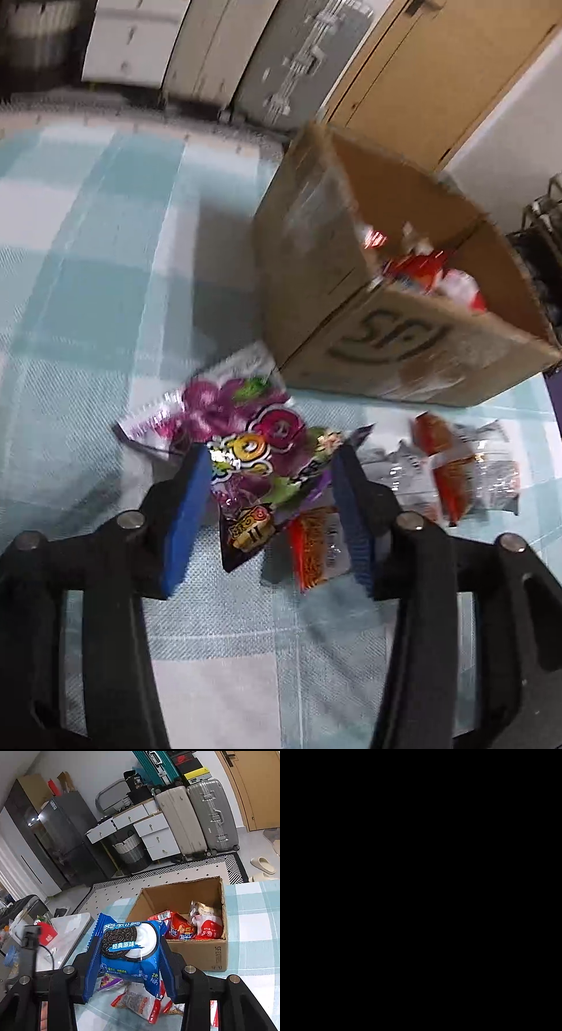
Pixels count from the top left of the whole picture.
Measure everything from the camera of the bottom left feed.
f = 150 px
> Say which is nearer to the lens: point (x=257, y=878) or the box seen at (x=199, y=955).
the box seen at (x=199, y=955)
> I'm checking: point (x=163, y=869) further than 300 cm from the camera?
nope
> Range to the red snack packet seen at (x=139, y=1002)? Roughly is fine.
about 21 cm
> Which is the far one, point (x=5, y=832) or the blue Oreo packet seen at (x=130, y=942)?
point (x=5, y=832)
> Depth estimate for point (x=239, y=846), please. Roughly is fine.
about 138 cm
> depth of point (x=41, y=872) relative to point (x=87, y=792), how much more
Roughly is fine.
about 77 cm
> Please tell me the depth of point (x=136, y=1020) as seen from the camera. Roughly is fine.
about 21 cm
